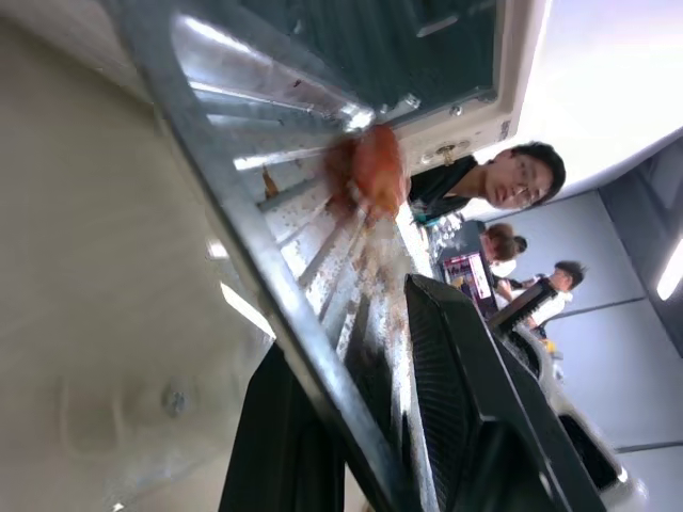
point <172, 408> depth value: 16.4 centimetres
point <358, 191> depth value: 14.4 centimetres
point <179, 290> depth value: 18.2 centimetres
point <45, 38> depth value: 15.3 centimetres
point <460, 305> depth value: 7.5 centimetres
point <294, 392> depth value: 6.6 centimetres
